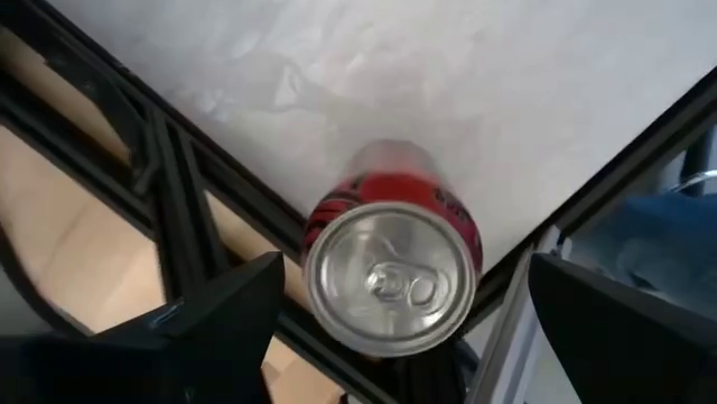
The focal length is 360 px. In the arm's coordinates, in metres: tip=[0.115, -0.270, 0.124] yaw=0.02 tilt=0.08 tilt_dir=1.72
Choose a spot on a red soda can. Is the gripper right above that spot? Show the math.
Red soda can: at (393, 271)
Spot straight below the gripper: (392, 253)
Error right in the picture ≈ 0.000 m
Error up in the picture ≈ -0.006 m
Picture right, in the arm's axes = (cos(yaw), sin(yaw)) = (cos(0.02), sin(0.02)) = (1.000, 0.020)
Picture up, in the arm's axes = (-sin(yaw), cos(yaw)) = (-0.020, 1.000)
Move = error right * picture right + error up * picture up = 0.000 * (1.000, 0.020) + (-0.006) * (-0.020, 1.000) = (0.000, -0.006) m
Goal = tip + move = (0.115, -0.270) + (0.000, -0.006) = (0.115, -0.276) m
Length of the move = sqrt(0.000^2 + (-0.006)^2) = 0.006 m
Lined up (within 0.02 m)? 0.006 < 0.02, so yes
